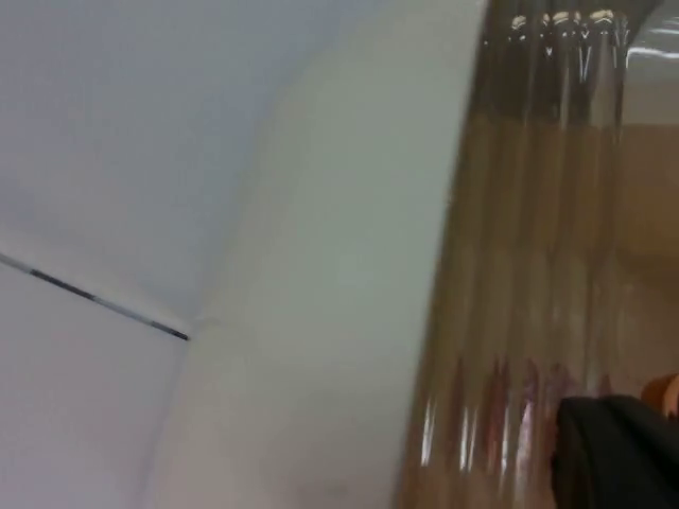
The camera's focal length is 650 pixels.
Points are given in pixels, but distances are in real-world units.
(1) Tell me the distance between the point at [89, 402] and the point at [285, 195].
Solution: 20.0 cm.
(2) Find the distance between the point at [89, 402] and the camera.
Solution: 39.8 cm.
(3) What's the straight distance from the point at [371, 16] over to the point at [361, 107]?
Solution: 8.1 cm.
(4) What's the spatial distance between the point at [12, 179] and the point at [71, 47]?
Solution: 7.0 cm.
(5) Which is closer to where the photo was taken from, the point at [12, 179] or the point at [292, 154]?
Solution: The point at [12, 179].
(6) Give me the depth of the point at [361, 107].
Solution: 50.0 cm.
